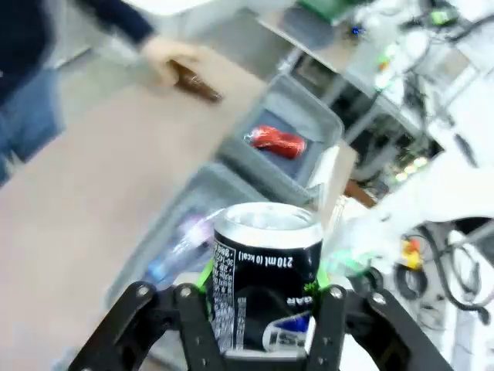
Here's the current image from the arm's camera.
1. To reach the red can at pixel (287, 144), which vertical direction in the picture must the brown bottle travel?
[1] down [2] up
1
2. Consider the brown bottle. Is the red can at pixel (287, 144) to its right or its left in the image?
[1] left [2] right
2
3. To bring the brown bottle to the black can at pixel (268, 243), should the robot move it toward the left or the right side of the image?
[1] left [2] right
2
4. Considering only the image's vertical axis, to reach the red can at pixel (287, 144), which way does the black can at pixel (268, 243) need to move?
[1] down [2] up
2
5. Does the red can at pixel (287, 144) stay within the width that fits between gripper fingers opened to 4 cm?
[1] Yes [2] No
2
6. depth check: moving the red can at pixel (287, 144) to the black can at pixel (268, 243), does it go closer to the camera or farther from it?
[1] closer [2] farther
1
